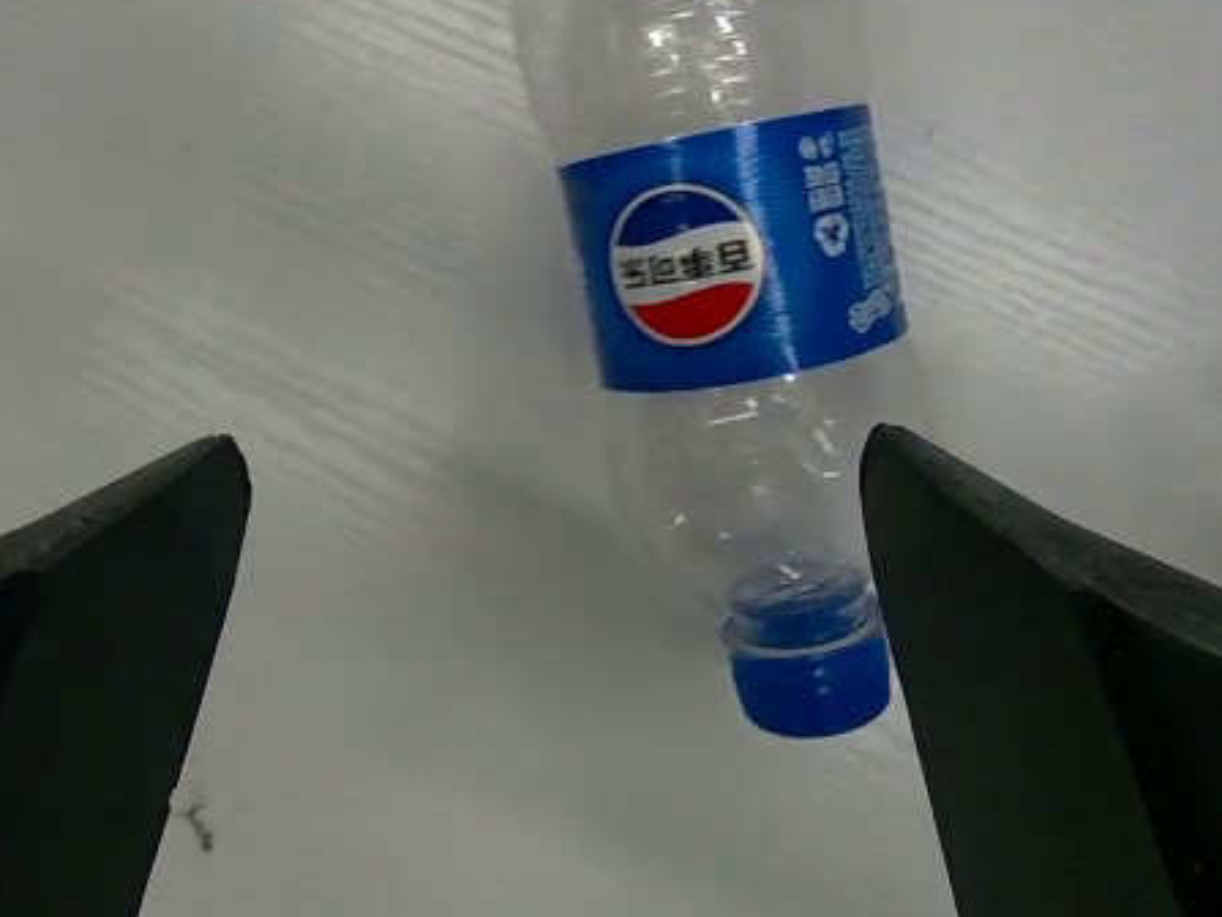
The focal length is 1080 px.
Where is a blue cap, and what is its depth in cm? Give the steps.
Position in the image: (806, 637)
Edges: (788, 568), (827, 735)
Span in the image = √((827 − 788)² + (735 − 568)²) = 171 px
Actual span ≈ 3.1 cm
Distance = focal length × actual span / span in the image = 1080 × 3.1 / 171 = 19.6 cm
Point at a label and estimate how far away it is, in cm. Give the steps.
Position in the image: (732, 244)
Edges: (588, 284), (888, 224)
Span in the image = √((888 − 588)² + (284 − 224)²) = 306 px
Actual span ≈ 5.3 cm
Distance = focal length × actual span / span in the image = 1080 × 5.3 / 306 = 18.7 cm
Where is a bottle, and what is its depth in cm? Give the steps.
Position in the image: (683, 12)
Edges: (593, 312), (897, 274)
Span in the image = √((897 − 593)² + (312 − 274)²) = 306 px
Actual span ≈ 5.3 cm
Distance = focal length × actual span / span in the image = 1080 × 5.3 / 306 = 18.7 cm
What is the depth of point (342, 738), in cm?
24.5
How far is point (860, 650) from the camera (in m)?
0.199
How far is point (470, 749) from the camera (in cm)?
24.4
